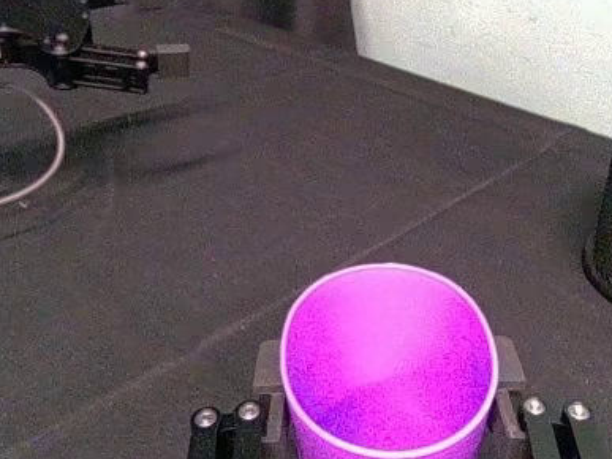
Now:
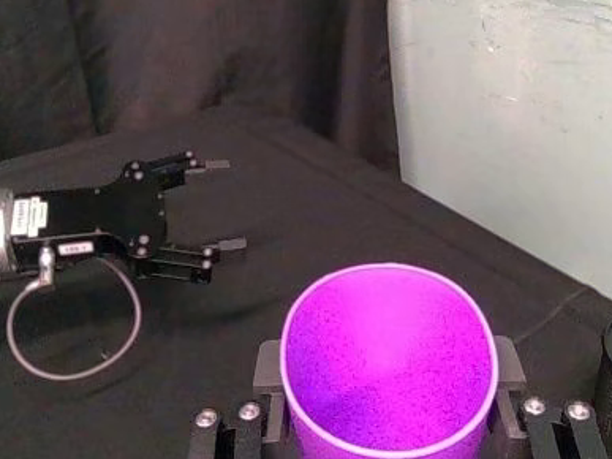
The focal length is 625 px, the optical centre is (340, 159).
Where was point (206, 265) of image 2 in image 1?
[140, 65]
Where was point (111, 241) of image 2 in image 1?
[22, 46]
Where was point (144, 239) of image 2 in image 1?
[63, 37]
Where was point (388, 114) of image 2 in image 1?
[345, 27]
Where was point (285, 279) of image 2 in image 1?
[239, 135]
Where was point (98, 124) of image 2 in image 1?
hidden
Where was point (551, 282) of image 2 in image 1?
[536, 125]
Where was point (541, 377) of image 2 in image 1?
[536, 199]
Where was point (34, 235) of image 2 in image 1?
out of view
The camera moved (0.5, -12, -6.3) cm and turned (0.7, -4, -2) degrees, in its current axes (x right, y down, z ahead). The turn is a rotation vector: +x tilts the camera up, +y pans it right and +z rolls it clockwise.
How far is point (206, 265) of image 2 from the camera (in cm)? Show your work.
Same point in image 1: (140, 65)
Lens distortion: small
Without the rotation = (140, 65) rotated by (-0.7, 4, 2) degrees = (191, 69)
Shift in y = 69 − 265 = -196 px
Pixels from centre = 69 − 159 = -90 px
Depth = (focal length × move down − pixels from centre × move ahead) ÷ shift = (625 × (-12) − (-90) × (-6.3)) ÷ (-196) = (-7500 − 567) ÷ (-196) = -8067 ÷ (-196) = 41.2 cm
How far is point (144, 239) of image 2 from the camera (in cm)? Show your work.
Same point in image 1: (63, 37)
Lens distortion: small
Without the rotation = (63, 37) rotated by (-0.7, 4, 2) degrees = (118, 40)
Shift in y = 40 − 239 = -199 px
Pixels from centre = 40 − 159 = -119 px
Depth = (focal length × move down − pixels from centre × move ahead) ÷ shift = (625 × (-12) − (-119) × (-6.3)) ÷ (-199) = (-7500 − 749.7) ÷ (-199) = -8249.7 ÷ (-199) = 41.5 cm
